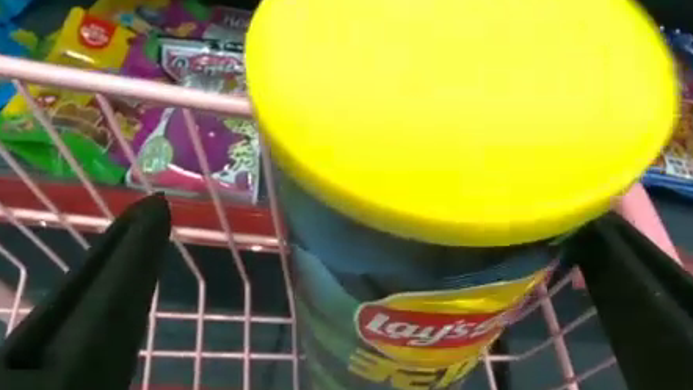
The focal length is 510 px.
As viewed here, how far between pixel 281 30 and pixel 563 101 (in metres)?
0.044

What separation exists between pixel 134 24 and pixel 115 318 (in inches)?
17.68

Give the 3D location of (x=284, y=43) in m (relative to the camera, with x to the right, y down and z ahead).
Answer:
(-0.010, -0.024, 0.081)

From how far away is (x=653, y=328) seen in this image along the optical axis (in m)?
0.092

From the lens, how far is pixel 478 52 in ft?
0.266

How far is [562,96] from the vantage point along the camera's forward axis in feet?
0.254

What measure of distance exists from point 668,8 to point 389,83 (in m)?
0.664

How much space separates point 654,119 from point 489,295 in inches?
1.46

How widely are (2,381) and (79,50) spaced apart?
0.432 m

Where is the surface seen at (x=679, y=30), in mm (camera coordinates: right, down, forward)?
(393, -193, 621)

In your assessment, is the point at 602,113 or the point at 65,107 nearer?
the point at 602,113

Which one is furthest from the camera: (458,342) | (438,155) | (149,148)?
(149,148)

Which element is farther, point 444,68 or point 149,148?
point 149,148

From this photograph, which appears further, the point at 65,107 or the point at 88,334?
the point at 65,107

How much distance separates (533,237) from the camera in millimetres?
72

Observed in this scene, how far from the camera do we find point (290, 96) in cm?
7.6

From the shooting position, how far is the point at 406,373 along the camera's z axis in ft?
0.384

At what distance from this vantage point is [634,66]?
0.266 ft

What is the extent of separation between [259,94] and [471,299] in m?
0.050

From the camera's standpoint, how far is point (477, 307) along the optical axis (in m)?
0.092

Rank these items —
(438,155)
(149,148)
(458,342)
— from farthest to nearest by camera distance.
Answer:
(149,148) → (458,342) → (438,155)

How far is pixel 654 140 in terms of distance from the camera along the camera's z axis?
0.075 m

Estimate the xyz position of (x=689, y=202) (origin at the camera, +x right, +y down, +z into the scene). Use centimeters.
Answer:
(32.5, 0.8, 48.8)
